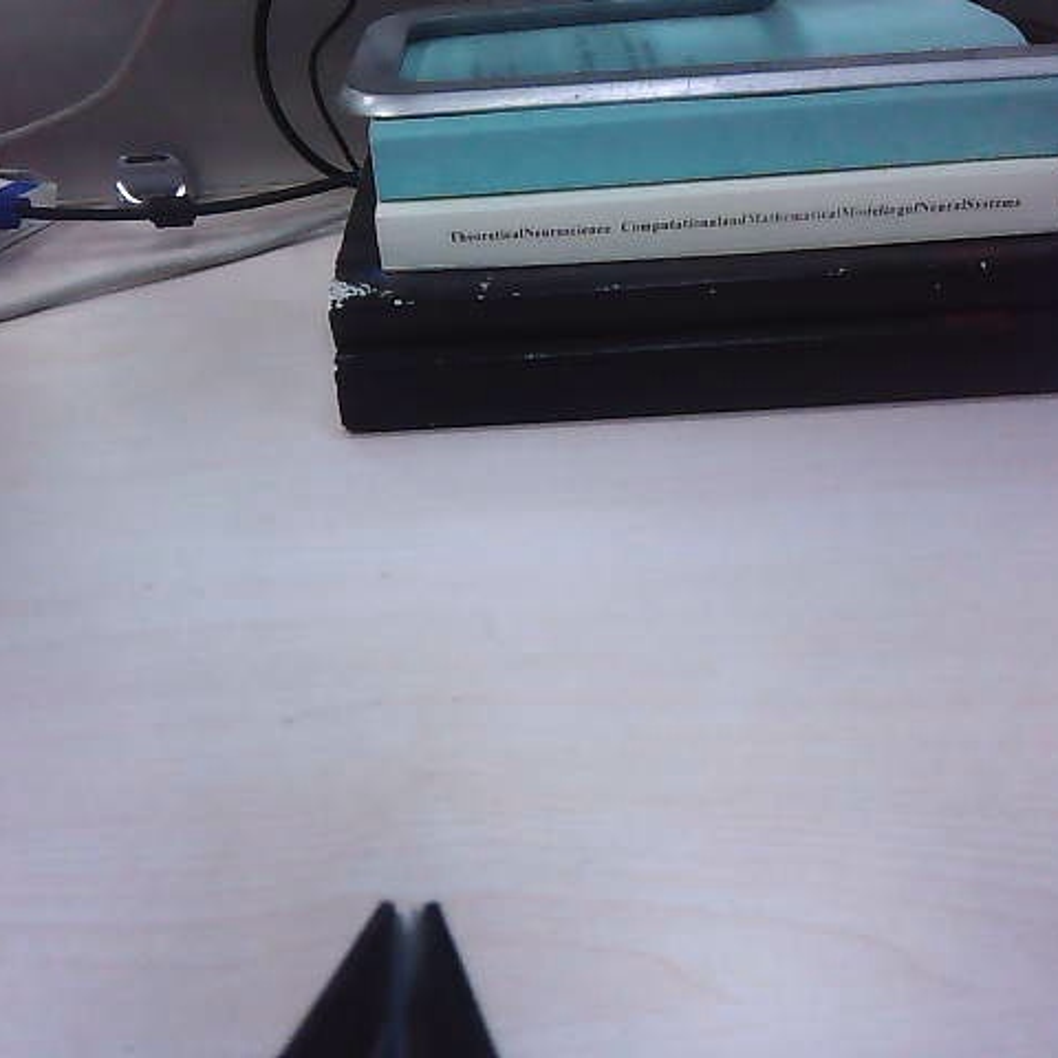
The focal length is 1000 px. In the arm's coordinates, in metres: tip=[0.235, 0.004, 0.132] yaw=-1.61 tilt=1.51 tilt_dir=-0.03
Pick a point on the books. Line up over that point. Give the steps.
Books: at (728, 265)
Where the gripper would land: below the picture
Gap right in the picture ≈ 0.080 m
Gap up in the picture ≈ 0.296 m
Picture right, in the arm's axes = (cos(yaw), sin(yaw)) = (cos(-1.61), sin(-1.61)) = (-0.039, -0.999)
Picture up, in the arm's axes = (-sin(yaw), cos(yaw)) = (0.999, -0.039)
Move = gap right × picture right + gap up × picture up = 0.080 × (-0.039, -0.999) + 0.296 × (0.999, -0.039) = (0.293, -0.091) m
Target = tip + move = (0.235, 0.004) + (0.293, -0.091) = (0.528, -0.087) m
Length of the move = √(0.293² + (-0.091)²) = 0.307 m
Lined up before moving (within 0.02 m)? 0.307 ≥ 0.02, so no
